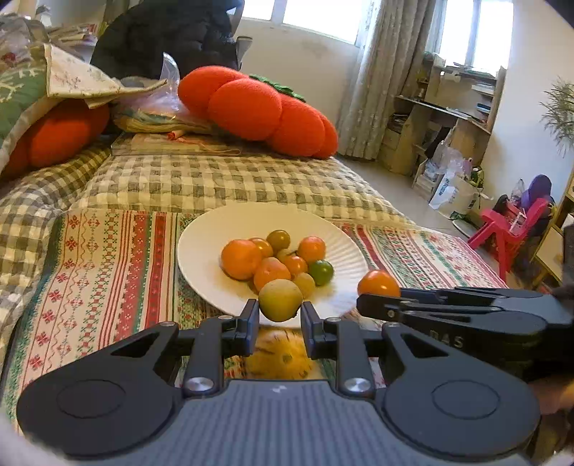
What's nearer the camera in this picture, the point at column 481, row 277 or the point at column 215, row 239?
The point at column 215, row 239
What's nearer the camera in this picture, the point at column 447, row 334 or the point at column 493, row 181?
The point at column 447, row 334
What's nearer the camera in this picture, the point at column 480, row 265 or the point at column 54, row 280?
The point at column 54, row 280
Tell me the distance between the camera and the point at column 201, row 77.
41.2 cm
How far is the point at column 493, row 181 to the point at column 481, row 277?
153.7 cm
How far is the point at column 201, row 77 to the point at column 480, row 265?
67.2 cm
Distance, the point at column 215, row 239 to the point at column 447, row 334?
26.3 cm
